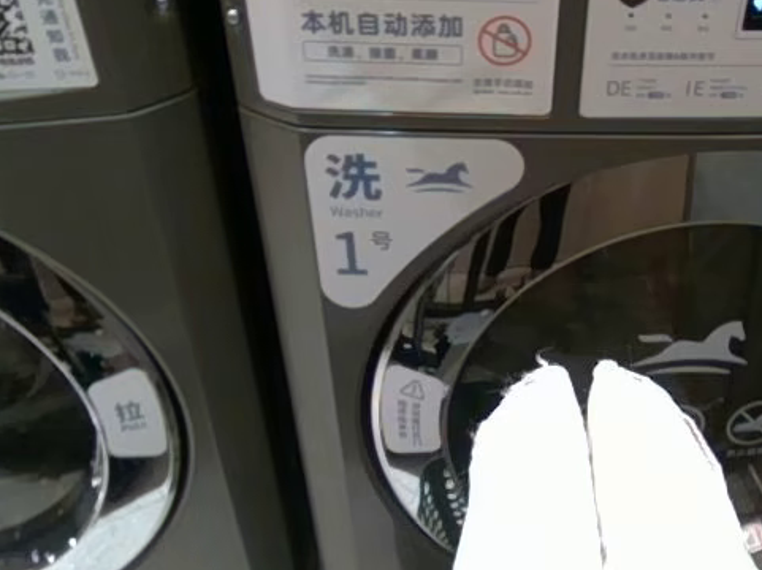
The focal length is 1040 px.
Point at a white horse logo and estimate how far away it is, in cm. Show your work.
Location: (702, 358)
Endpoints: (635, 362), (732, 347)
Apparent size = sqrt((732 - 635)**2 + (362 - 347)**2) = 98 px
Actual size ~ 8.6 cm
Distance from the camera = focal length * actual size / apparent size = 1040 * 8.6 / 98 = 91.3 cm
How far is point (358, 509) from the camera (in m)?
1.000
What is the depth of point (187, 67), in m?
0.702
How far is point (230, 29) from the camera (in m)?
0.660
